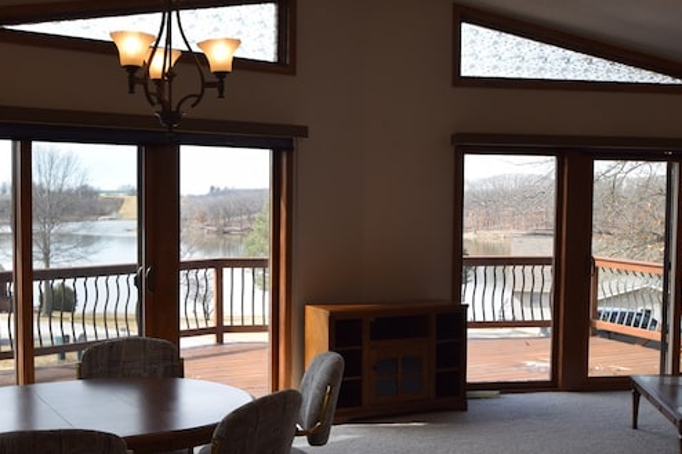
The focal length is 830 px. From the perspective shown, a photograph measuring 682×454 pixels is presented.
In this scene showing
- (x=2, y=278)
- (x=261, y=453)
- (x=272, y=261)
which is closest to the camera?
(x=261, y=453)

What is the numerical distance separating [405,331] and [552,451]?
1.32 meters

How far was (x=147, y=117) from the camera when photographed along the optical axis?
4945 millimetres

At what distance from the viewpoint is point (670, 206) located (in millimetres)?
6626

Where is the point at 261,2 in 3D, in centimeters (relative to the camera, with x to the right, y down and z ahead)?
(-53, -151, 553)

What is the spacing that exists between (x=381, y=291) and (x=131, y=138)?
212 cm

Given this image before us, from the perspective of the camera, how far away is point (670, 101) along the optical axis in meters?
6.56

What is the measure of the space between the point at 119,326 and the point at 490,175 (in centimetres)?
297

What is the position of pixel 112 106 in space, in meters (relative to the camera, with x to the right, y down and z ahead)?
(-1.36, -0.72, 4.87)

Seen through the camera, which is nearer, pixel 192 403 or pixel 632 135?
pixel 192 403

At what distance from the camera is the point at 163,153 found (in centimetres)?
516

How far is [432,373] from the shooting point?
5714 mm

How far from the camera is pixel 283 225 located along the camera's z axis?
5633mm

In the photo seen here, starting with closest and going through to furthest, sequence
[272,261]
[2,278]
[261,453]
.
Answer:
[261,453]
[2,278]
[272,261]

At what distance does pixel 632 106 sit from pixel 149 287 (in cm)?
392

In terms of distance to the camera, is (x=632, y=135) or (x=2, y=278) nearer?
(x=2, y=278)

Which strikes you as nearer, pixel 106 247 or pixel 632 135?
pixel 106 247

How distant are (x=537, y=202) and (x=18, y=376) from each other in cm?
393

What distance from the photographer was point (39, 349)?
4.77 m

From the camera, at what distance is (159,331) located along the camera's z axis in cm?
520

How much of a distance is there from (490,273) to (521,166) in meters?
0.85

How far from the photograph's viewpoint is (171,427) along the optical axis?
2.89m

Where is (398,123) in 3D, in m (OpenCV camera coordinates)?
(0.41, -0.74, 5.97)
